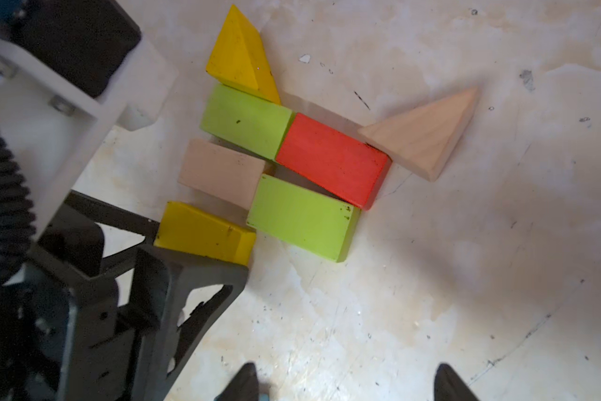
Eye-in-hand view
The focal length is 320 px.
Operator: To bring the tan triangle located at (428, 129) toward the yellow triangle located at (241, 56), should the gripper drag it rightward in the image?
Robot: no
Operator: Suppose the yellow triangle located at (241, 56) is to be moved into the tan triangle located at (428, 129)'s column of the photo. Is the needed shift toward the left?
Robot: no
